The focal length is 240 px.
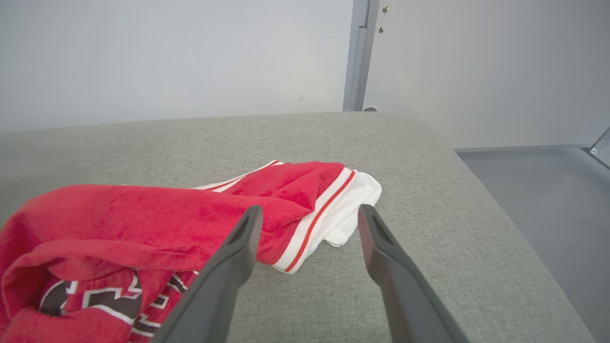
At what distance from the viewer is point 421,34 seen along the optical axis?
0.54 meters

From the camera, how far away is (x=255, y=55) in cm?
48.2

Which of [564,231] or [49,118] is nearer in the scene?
[49,118]

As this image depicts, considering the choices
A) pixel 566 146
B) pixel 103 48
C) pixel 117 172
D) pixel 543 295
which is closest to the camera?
pixel 543 295

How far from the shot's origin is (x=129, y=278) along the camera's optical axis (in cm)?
14.9

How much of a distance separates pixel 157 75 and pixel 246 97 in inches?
7.21

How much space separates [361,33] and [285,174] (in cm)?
47.2

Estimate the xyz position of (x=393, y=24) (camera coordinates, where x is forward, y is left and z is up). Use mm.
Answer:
(516, -195, 368)

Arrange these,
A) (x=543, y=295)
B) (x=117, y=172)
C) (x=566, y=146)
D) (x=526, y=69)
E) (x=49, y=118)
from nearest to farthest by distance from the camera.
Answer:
(x=543, y=295) < (x=117, y=172) < (x=49, y=118) < (x=526, y=69) < (x=566, y=146)

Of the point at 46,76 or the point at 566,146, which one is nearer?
the point at 46,76

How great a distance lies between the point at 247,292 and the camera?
18.6 centimetres

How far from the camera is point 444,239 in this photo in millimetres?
226

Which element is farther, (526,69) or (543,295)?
(526,69)

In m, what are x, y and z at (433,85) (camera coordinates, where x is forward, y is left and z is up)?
(0.626, -0.344, 0.280)

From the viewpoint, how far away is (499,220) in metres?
0.25

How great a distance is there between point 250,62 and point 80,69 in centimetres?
34.5

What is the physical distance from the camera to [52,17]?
396mm

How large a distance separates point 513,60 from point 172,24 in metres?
0.81

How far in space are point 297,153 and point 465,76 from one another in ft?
1.94

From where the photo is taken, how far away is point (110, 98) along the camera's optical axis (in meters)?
0.51

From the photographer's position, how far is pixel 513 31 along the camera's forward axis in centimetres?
54.5

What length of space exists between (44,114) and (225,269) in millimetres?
750

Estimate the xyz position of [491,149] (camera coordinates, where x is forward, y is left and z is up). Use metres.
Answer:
(0.819, -0.654, 0.142)
